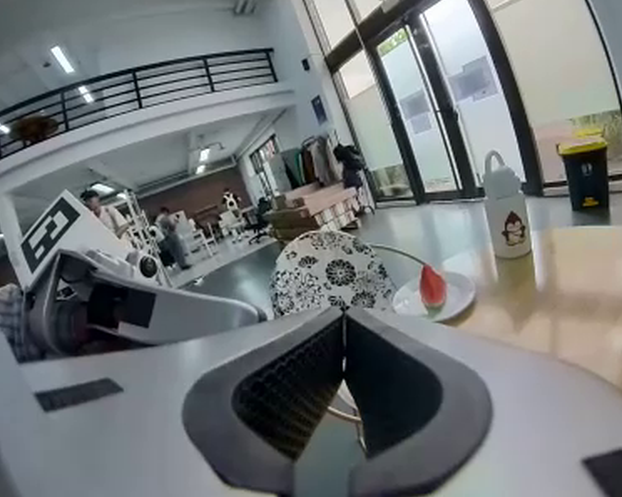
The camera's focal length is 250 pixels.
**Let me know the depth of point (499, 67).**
Around 1.58 m.

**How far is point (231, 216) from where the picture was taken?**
Around 5.75 m.

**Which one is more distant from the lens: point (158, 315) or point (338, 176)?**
Point (338, 176).

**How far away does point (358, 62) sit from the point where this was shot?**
Around 3.00 m.

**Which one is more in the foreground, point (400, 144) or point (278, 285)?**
Point (278, 285).

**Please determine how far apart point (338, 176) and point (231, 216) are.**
Around 3.16 m.

